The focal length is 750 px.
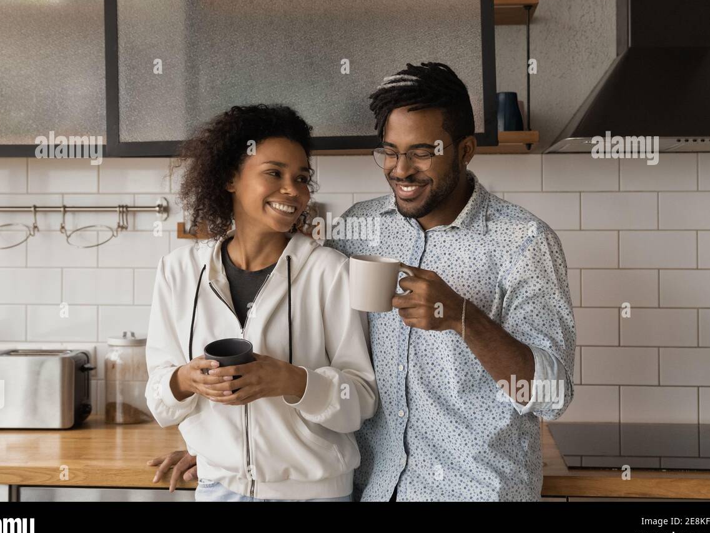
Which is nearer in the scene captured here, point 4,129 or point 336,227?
point 336,227

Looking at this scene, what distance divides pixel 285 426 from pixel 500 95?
119 centimetres

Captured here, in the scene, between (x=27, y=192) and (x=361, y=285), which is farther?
(x=27, y=192)

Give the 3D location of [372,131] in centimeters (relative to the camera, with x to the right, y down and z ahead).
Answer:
(5, -37, 203)

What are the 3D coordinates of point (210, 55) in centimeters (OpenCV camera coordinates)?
(-40, -59, 206)

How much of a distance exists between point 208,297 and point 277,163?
1.00 ft

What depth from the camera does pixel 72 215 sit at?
2407mm

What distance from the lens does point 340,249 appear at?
163 centimetres

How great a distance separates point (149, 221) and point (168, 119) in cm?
42

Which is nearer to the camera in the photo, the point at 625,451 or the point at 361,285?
the point at 361,285

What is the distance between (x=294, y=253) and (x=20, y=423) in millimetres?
1151

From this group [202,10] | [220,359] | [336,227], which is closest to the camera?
[220,359]

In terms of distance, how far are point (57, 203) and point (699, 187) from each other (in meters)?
2.02

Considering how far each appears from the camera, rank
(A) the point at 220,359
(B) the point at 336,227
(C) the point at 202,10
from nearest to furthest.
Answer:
(A) the point at 220,359
(B) the point at 336,227
(C) the point at 202,10

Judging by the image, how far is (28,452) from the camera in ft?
6.27

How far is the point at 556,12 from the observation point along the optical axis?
228 centimetres

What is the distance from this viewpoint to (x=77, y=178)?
2.39 meters

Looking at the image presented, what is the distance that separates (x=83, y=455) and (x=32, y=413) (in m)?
0.37

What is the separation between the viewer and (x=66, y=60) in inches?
85.6

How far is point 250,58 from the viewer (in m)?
2.05

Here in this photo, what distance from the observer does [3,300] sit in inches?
95.6

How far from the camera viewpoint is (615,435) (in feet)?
6.98

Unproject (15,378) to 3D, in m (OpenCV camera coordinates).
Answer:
(-0.98, 0.32, 2.15)
